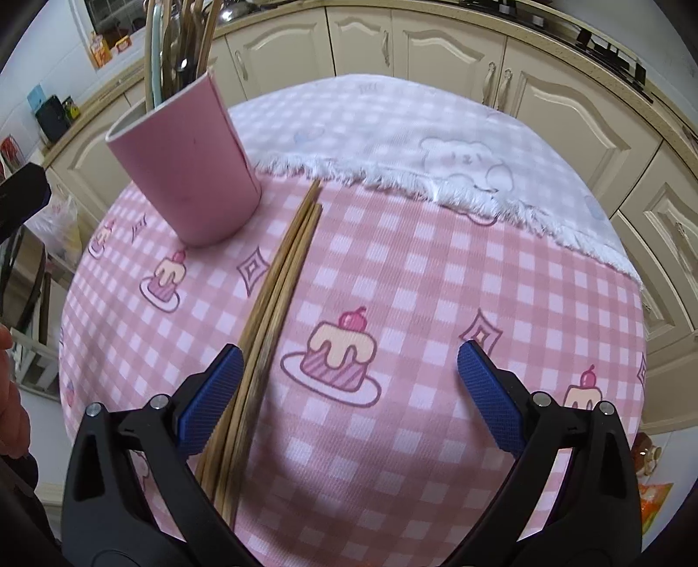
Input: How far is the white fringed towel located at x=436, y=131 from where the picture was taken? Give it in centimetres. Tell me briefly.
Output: Roughly 21.7 centimetres.
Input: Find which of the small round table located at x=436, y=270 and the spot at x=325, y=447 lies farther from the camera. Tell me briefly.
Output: The small round table located at x=436, y=270 is further away.
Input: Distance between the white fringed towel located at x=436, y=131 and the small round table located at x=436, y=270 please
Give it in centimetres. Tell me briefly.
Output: ~14.5 centimetres
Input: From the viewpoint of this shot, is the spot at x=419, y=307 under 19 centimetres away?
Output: yes
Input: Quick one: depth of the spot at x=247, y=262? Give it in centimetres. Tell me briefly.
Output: Approximately 17.1 centimetres.
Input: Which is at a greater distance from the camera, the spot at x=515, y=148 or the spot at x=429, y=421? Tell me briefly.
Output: The spot at x=515, y=148.
